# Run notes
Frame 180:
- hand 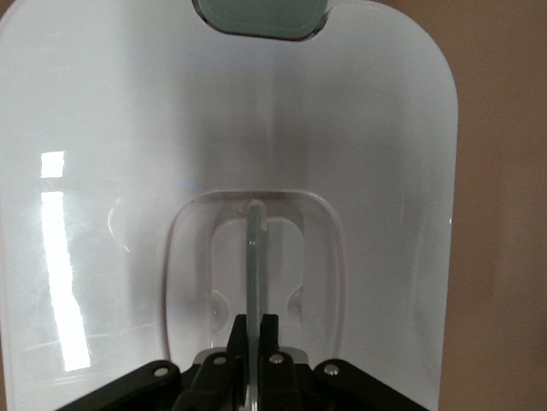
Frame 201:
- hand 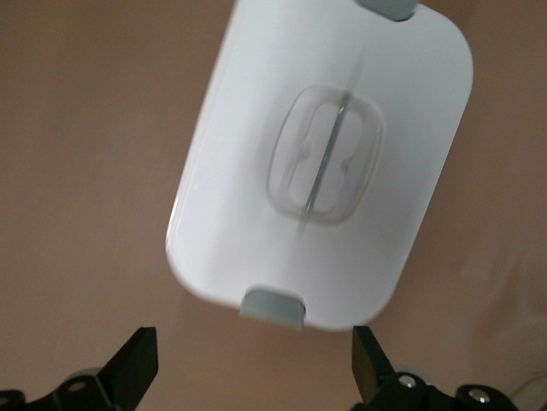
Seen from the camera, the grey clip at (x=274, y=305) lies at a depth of 32 centimetres.
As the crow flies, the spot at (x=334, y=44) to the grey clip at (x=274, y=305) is 25 centimetres.
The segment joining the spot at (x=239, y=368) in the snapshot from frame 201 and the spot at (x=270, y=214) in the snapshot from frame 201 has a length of 30 centimetres.
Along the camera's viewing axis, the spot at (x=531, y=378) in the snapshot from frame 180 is 42 centimetres out.
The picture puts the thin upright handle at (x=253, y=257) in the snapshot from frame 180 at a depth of 19 centimetres.
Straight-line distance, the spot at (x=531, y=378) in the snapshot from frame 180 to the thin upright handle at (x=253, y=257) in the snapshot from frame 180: 45 centimetres.
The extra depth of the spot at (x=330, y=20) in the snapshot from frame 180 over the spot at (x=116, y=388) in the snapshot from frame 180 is 11 centimetres.
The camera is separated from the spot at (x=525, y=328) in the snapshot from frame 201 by 56 centimetres.
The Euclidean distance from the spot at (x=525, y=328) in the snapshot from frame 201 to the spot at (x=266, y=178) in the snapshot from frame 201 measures 56 centimetres.
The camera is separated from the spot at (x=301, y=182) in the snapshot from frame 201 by 30 centimetres.
